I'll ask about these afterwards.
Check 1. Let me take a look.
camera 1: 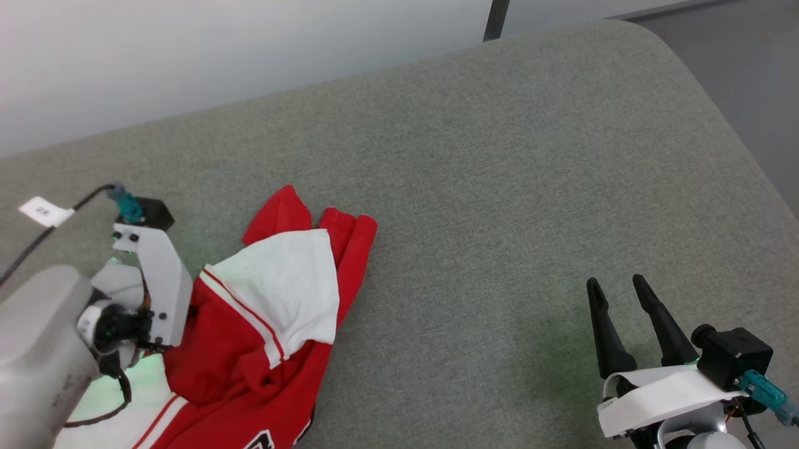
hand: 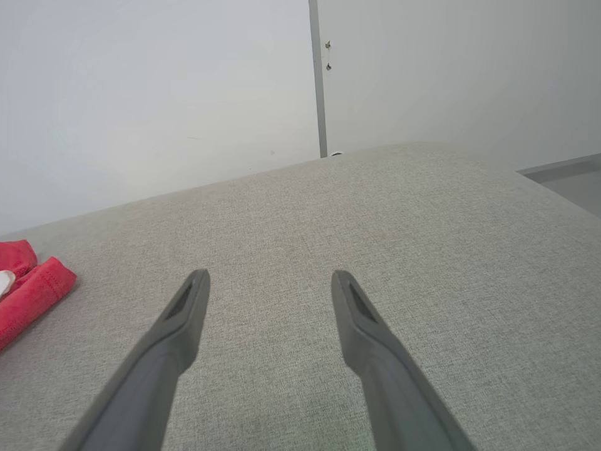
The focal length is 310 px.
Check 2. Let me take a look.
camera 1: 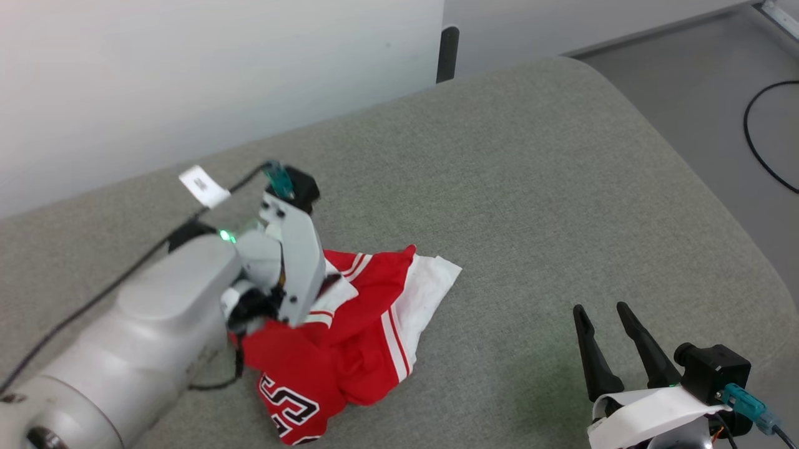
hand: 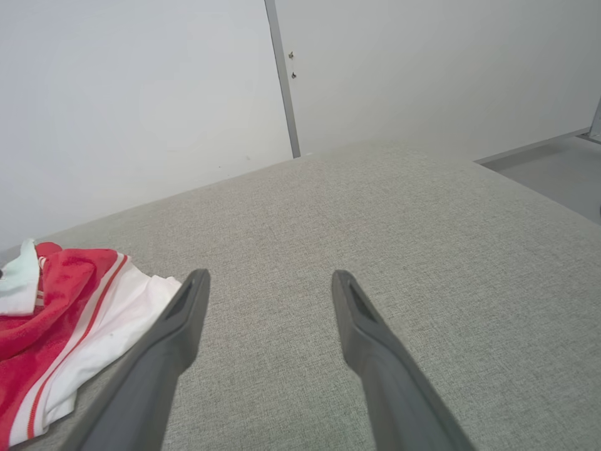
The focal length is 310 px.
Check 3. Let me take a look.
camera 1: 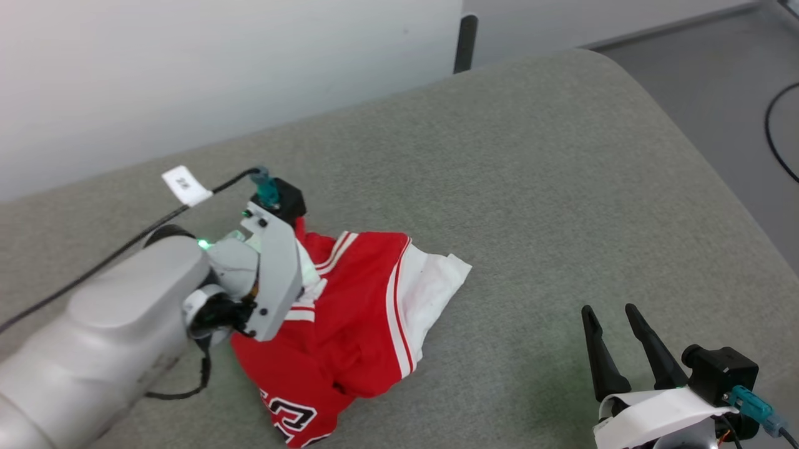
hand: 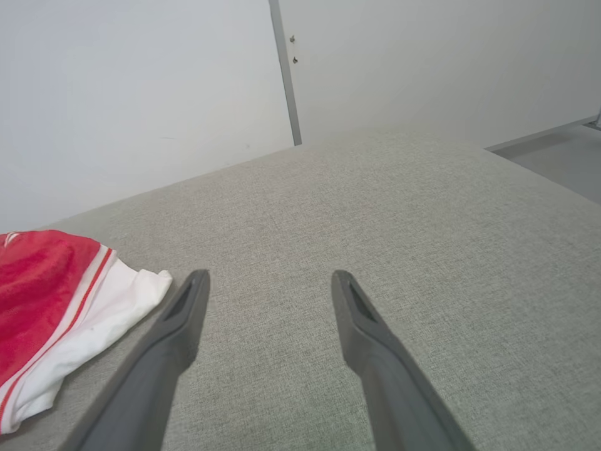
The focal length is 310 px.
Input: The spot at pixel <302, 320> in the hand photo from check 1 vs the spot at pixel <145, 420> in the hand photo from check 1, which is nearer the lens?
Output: The spot at pixel <145, 420> in the hand photo from check 1
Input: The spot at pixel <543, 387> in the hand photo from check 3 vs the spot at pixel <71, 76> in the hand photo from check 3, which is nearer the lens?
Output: The spot at pixel <543, 387> in the hand photo from check 3
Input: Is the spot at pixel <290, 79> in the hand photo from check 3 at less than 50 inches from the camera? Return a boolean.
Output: True
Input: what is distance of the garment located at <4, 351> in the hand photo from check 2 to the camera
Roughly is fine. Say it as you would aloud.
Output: Eight inches
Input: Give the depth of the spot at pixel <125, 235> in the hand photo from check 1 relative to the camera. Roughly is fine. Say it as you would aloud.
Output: Thirteen inches
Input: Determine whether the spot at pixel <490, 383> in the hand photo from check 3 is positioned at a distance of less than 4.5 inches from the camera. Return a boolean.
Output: False
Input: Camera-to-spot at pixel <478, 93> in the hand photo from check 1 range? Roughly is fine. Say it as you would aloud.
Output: Thirty inches
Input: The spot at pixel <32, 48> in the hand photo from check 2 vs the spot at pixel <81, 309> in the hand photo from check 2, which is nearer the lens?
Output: The spot at pixel <81, 309> in the hand photo from check 2
